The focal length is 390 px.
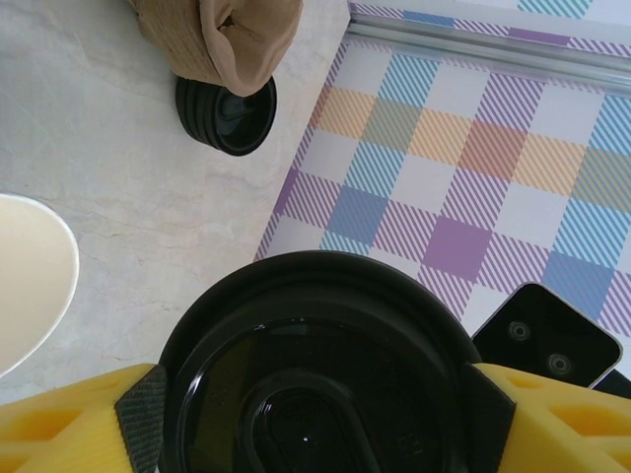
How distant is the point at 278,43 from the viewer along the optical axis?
0.984 feet

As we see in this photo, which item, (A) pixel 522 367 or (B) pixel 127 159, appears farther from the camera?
(B) pixel 127 159

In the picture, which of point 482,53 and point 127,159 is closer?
point 127,159

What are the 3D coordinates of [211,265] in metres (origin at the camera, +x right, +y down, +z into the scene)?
(-0.132, 0.037, 0.521)

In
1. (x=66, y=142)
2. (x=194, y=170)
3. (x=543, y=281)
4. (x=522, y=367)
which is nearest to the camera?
(x=522, y=367)

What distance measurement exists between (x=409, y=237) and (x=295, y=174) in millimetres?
241

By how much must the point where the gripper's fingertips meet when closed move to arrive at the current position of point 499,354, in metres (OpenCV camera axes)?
(0.079, 0.014, 0.070)

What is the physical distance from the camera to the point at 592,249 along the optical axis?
0.587 metres

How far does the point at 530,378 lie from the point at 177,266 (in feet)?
1.380

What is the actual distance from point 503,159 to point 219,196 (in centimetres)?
46.9

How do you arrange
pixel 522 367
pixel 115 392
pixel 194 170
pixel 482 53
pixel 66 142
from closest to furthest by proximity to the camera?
1. pixel 115 392
2. pixel 522 367
3. pixel 66 142
4. pixel 194 170
5. pixel 482 53

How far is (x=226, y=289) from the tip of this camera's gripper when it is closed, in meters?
0.031

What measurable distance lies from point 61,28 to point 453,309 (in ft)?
1.975

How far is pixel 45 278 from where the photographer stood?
0.618 feet

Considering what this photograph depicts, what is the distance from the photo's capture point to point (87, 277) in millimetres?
334

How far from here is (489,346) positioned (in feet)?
0.537

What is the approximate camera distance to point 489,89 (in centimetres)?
66.2

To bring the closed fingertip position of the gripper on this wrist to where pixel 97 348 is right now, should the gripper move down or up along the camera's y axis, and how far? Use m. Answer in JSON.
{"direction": "down", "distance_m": 0.072}

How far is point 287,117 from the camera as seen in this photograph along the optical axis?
0.577 metres

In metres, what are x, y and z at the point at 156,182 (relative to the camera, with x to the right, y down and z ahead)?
(-0.148, -0.053, 0.371)

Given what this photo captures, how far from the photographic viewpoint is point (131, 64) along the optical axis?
0.302 metres

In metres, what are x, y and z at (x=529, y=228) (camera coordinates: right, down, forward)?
(0.352, -0.015, 0.614)

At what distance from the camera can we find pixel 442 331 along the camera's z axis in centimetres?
9.2

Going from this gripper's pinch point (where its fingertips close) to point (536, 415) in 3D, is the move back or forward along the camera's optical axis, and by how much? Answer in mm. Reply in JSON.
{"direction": "back", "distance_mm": 28}

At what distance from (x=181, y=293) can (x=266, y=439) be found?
1.370 feet

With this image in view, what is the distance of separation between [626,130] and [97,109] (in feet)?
2.381

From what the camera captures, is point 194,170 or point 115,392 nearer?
point 115,392
